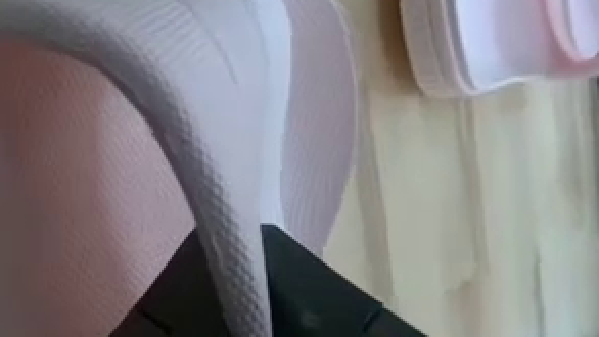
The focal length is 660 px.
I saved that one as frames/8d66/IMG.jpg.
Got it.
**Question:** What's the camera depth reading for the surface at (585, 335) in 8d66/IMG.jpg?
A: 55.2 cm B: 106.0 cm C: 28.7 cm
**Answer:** A

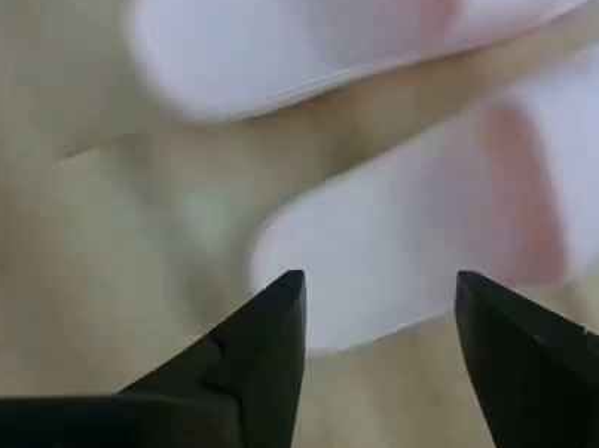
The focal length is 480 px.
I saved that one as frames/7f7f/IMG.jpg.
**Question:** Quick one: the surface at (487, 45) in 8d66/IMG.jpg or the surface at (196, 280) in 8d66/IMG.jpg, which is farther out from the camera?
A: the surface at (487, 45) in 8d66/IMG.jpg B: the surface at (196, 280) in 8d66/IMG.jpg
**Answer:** A

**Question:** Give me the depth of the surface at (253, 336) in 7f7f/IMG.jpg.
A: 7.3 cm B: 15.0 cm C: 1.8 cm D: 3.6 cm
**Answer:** A

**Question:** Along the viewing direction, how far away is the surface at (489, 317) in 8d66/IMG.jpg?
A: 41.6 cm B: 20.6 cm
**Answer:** A

